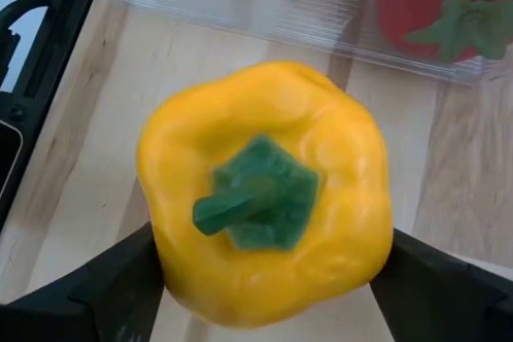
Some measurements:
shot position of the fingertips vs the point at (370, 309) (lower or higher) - higher
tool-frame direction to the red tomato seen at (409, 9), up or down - up
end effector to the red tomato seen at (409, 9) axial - 5.3 centimetres
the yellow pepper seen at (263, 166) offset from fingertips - left by 0.4 centimetres, up by 3.1 centimetres, back by 2.0 centimetres
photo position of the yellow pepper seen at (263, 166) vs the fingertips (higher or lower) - higher
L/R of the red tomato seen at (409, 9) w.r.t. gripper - right
